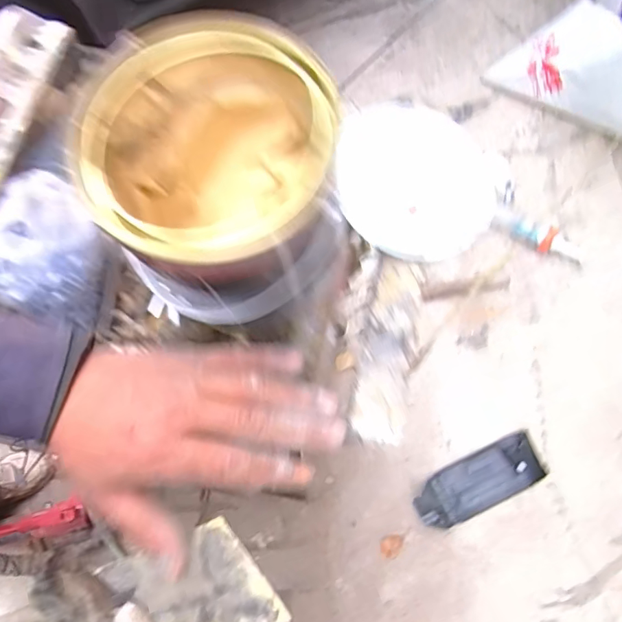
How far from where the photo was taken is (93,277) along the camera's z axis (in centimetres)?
39.4

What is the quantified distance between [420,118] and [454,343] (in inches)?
34.41

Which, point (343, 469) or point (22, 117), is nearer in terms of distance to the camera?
point (22, 117)

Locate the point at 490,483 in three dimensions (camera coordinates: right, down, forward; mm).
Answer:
(418, 402, 1091)

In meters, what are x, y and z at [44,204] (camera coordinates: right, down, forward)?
(-0.226, -0.090, 0.397)

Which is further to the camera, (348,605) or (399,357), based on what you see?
(348,605)

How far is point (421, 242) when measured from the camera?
0.410m

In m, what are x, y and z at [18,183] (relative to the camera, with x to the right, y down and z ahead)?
(-0.252, -0.110, 0.404)

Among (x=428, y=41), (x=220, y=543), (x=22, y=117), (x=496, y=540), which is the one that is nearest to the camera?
(x=220, y=543)

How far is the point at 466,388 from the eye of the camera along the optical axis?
1182 millimetres

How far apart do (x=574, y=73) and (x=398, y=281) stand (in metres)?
1.192

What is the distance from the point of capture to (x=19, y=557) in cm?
103.0

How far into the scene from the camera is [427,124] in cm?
43.2

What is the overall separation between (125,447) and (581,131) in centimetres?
144.6

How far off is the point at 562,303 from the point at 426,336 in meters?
0.343

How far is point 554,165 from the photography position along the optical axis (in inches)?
51.57

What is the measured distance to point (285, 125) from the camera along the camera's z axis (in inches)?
13.75

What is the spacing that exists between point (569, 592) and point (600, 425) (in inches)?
14.29

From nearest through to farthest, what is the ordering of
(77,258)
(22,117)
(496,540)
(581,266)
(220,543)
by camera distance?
(220,543)
(77,258)
(22,117)
(496,540)
(581,266)

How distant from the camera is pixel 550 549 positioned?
40.63 inches

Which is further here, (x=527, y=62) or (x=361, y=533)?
(x=527, y=62)

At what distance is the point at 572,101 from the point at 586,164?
175 millimetres

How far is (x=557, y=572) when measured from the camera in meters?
1.017
